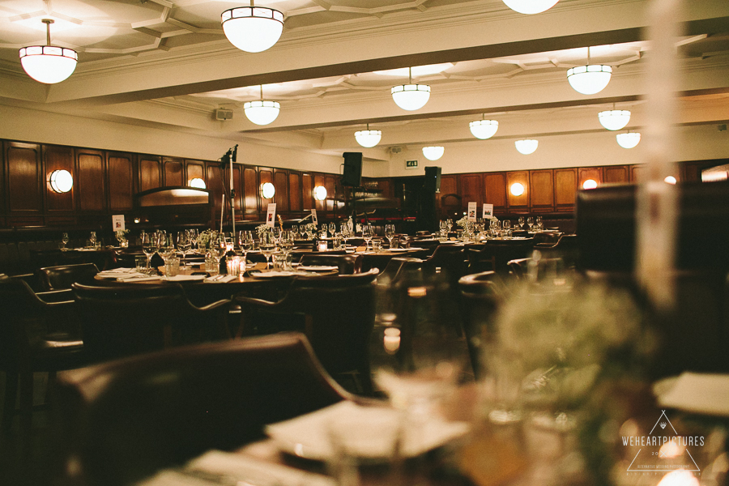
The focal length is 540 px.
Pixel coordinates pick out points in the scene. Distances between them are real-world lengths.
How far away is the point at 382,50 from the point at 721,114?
9.79m

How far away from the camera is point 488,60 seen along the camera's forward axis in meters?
8.85

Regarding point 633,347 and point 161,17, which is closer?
point 633,347

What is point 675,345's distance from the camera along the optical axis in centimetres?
219

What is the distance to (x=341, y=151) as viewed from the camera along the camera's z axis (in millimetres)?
16969

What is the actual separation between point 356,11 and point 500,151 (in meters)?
11.5

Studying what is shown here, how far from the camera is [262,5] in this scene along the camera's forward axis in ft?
20.9

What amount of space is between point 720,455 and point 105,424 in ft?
2.99

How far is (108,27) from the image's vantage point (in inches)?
270

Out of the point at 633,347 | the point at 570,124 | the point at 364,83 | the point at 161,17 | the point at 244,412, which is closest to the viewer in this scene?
the point at 633,347

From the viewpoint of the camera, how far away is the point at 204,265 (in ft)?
15.1

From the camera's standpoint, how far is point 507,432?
24.9 inches

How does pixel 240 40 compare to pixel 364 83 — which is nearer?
pixel 240 40

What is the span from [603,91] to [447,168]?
8.16 m

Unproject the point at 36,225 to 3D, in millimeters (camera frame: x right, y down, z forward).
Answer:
(-5562, -296, 9195)

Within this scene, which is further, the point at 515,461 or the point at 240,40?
the point at 240,40

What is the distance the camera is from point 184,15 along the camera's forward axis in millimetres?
6582

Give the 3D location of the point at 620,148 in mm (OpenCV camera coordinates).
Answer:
(7482, -2763, 15859)

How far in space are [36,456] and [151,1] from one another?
5109mm

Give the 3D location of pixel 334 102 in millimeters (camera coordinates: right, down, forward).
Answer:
(-623, -2961, 11414)

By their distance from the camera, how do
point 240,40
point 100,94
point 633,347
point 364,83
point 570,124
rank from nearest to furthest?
point 633,347 < point 240,40 < point 100,94 < point 364,83 < point 570,124

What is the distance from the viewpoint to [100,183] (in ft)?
34.2

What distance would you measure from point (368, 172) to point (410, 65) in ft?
36.8
